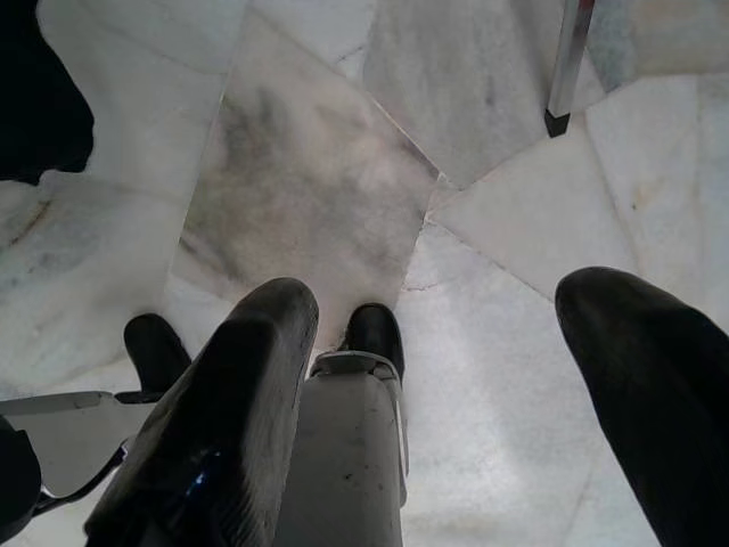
the point at (538, 18) camera distance ... 22.4in
the point at (687, 45) / the point at (205, 111) distance ... 24.2in
sensor-to-point at (411, 266) distance ... 23.8in
the point at (289, 247) distance to camera ... 23.8in
